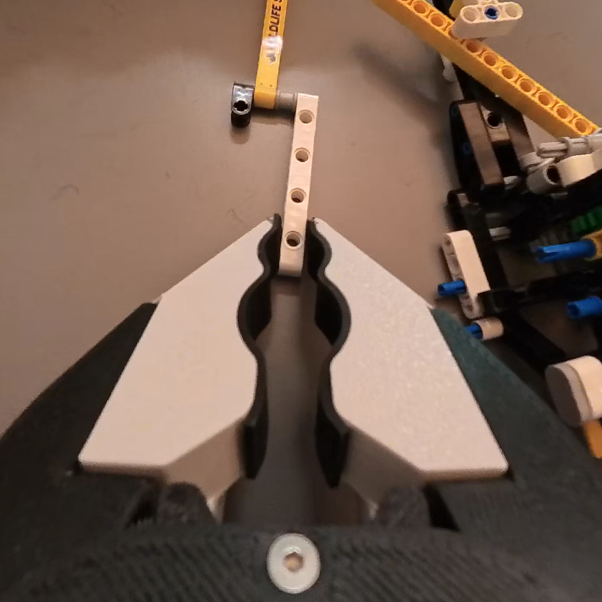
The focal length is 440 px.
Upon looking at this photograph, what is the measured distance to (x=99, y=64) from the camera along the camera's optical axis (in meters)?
0.156

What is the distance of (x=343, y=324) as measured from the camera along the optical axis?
0.305ft

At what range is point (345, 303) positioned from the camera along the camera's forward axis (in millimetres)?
97

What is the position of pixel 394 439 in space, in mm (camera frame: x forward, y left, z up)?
(70, -14, -21)

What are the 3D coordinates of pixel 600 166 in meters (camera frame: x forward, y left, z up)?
(0.129, -0.089, 0.041)

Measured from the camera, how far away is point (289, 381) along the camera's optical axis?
0.147 meters

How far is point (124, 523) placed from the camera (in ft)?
0.196

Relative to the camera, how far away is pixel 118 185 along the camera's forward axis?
149mm

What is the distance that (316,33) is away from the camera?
17.2 cm

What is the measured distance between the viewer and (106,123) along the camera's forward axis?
153mm

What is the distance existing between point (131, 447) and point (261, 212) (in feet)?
0.339

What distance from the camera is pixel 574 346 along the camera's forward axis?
0.164 m

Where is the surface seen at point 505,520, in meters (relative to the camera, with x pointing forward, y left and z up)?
(0.061, -0.027, -0.028)
